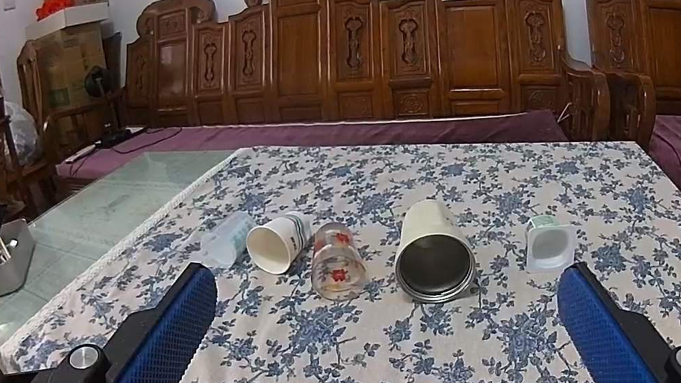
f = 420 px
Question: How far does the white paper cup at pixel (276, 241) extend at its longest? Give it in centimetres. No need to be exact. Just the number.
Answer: 9

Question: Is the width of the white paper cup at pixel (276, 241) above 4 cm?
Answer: yes

